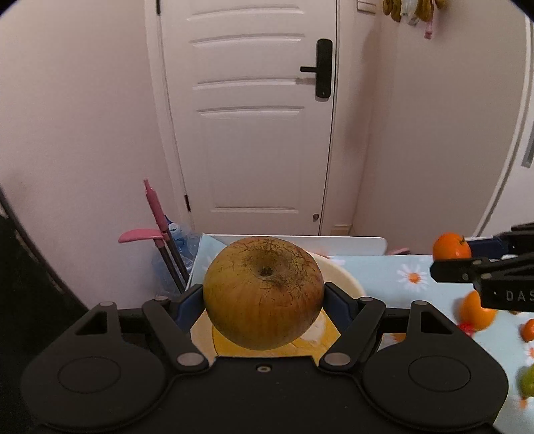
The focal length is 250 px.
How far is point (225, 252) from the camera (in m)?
0.141
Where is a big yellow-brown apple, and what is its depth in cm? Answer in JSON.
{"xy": [264, 289], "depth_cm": 11.9}
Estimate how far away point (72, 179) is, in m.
0.547
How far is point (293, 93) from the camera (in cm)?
97.2
